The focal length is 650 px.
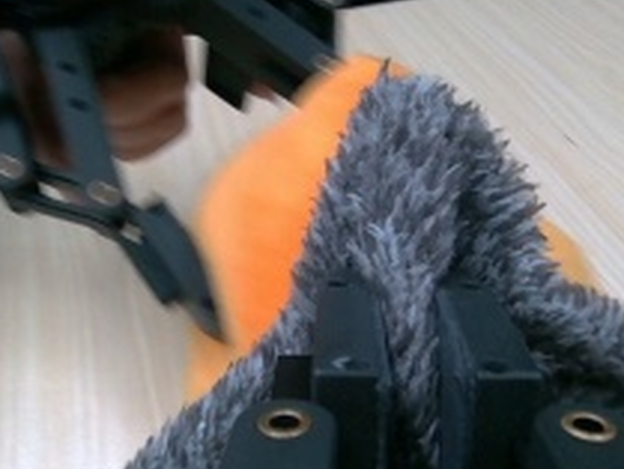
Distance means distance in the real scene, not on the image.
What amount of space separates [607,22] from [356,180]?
47.8 centimetres

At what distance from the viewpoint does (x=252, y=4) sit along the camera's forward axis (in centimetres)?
18.0

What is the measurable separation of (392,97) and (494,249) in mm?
35

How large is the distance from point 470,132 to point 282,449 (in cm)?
7.9

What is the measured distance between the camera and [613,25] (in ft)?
1.654

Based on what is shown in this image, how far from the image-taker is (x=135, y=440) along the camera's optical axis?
248 mm

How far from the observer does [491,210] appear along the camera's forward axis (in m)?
0.115

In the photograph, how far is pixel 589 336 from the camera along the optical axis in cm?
9.5

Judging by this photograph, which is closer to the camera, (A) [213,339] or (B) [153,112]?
(A) [213,339]

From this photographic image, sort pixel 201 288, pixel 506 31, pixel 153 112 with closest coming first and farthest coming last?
pixel 201 288 → pixel 153 112 → pixel 506 31

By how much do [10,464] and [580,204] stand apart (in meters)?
0.294

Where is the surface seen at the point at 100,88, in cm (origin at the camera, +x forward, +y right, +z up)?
(20.7, -6.6, 4.5)

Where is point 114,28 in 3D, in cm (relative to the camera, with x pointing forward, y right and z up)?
(18.4, -5.4, 5.7)

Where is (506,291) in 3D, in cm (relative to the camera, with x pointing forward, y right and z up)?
(10.5, 3.2, -0.9)

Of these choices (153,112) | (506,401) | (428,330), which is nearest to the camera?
(506,401)

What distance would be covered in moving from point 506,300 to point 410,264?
0.060 feet

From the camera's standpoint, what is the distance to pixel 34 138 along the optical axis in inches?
6.79

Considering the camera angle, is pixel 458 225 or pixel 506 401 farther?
pixel 458 225

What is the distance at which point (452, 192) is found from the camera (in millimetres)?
107

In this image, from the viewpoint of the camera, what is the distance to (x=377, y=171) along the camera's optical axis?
0.113 m

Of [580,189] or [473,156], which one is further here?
[580,189]

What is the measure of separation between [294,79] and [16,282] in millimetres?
203

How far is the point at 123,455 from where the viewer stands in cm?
24.3
